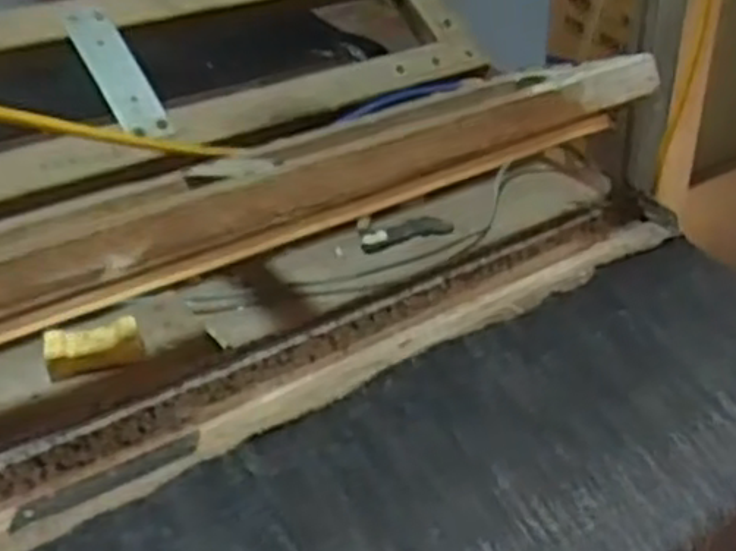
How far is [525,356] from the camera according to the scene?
0.57 metres

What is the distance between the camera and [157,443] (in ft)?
1.75

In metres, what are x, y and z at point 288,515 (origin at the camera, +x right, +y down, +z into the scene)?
(-0.038, 0.121, 0.487)

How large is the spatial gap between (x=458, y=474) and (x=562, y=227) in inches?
8.61

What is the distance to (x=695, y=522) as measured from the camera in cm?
46.3

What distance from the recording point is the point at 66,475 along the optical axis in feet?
1.69

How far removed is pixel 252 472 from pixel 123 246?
13.2 centimetres

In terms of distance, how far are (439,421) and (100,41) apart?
1.245 feet

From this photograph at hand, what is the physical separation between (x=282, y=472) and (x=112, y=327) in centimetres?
13.3

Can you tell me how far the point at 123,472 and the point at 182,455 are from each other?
3.1 centimetres

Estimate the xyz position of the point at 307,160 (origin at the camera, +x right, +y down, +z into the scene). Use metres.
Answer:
(-0.032, -0.064, 0.542)

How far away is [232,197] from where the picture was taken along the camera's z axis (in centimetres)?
51.7

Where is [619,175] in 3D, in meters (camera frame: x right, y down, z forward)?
(0.253, -0.101, 0.926)

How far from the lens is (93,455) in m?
0.52

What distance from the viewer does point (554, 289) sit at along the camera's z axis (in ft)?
2.04

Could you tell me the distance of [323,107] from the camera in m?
0.74

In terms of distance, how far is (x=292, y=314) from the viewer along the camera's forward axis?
632mm

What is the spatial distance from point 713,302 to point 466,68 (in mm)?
298
